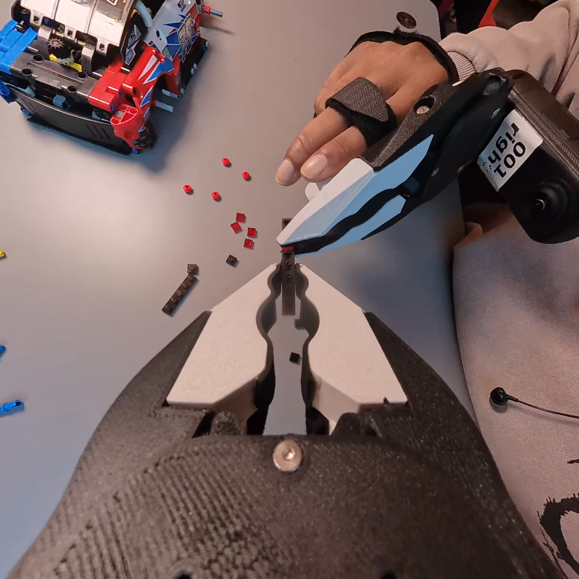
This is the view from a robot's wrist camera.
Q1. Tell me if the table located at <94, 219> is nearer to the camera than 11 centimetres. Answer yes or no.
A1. no

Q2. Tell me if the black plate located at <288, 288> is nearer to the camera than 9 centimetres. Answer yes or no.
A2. no

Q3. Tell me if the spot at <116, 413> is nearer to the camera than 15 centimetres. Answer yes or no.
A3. yes

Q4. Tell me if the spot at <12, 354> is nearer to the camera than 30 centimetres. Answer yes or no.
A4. yes

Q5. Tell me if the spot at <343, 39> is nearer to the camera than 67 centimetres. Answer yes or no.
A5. yes

